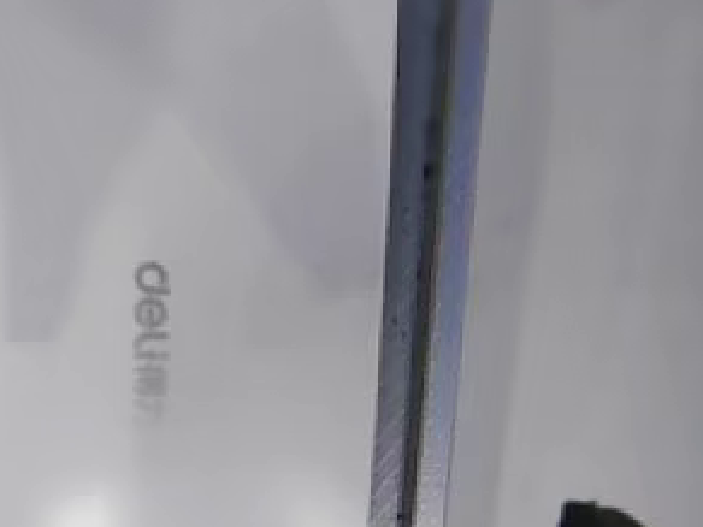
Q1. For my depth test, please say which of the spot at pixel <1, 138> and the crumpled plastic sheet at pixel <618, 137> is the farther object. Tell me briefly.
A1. This image doesn't seem to have a crumpled plastic sheet in it.

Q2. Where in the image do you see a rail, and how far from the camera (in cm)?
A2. <429, 285>, 20.2cm

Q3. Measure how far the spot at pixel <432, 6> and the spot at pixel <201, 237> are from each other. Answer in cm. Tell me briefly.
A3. Roughly 5.5cm in a straight line.

